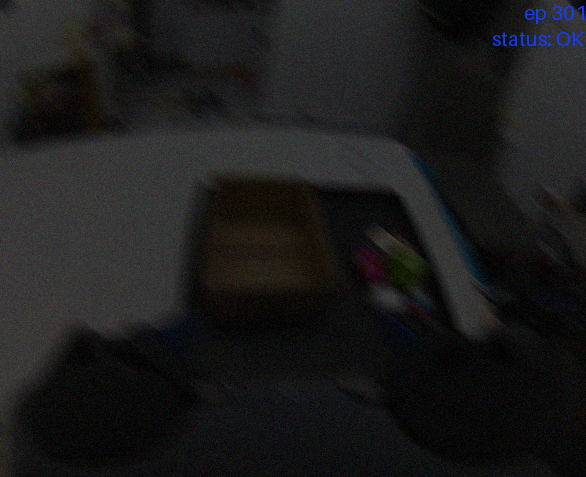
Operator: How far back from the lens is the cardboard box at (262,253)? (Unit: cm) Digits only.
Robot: 42.1
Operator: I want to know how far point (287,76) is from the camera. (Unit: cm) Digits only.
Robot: 134.5
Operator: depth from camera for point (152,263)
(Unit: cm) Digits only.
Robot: 39.2
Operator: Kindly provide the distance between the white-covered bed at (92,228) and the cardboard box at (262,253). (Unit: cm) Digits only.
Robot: 33.2
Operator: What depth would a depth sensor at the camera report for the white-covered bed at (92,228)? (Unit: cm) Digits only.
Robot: 41.7
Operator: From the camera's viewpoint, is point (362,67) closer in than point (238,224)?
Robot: No.
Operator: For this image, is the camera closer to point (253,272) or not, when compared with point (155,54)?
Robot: Yes.
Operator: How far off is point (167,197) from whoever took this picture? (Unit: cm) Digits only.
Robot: 48.8
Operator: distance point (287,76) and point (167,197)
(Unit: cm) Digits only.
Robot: 124.1
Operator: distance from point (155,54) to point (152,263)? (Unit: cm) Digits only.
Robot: 309.2
